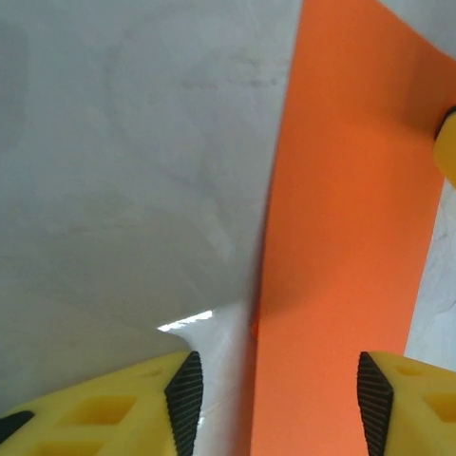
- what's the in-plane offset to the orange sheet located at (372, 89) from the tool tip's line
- Translate 2.8cm right and 6.1cm up.
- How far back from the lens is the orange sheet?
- Roughly 11.0cm.
